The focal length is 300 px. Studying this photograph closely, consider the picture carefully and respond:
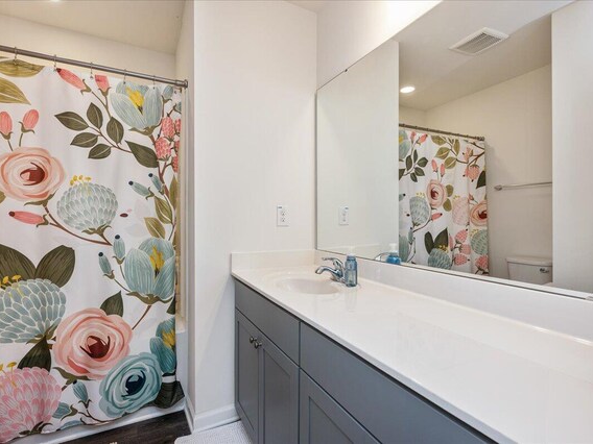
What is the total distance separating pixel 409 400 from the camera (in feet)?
2.02

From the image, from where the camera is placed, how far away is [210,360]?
5.59ft

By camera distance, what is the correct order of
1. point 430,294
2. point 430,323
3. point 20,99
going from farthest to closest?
1. point 20,99
2. point 430,294
3. point 430,323

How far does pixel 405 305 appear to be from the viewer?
3.66 ft

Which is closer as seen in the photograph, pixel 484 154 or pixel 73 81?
pixel 484 154

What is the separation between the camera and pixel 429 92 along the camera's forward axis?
1.29 meters

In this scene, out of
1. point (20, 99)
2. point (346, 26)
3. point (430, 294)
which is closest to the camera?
point (430, 294)

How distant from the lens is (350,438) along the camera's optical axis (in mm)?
776

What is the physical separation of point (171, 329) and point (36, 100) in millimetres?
1351

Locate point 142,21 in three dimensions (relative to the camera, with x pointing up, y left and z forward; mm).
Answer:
(1369, 1049, 2078)

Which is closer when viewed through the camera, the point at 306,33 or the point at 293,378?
the point at 293,378

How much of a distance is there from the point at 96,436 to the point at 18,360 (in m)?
0.57

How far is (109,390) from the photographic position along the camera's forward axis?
5.29ft

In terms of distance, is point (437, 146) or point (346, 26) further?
point (346, 26)

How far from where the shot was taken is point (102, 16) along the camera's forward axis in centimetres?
203

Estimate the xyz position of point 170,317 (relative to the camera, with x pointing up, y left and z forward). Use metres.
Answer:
(-0.54, 0.72, 1.74)

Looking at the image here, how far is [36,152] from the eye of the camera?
4.85ft

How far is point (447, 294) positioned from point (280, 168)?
46.3 inches

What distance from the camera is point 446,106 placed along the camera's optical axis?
1213mm

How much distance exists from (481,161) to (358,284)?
760 mm

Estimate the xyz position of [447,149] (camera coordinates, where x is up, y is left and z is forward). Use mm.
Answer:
(291, -606, 1216)

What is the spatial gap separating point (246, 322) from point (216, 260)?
0.40 meters

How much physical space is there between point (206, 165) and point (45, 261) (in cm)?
91
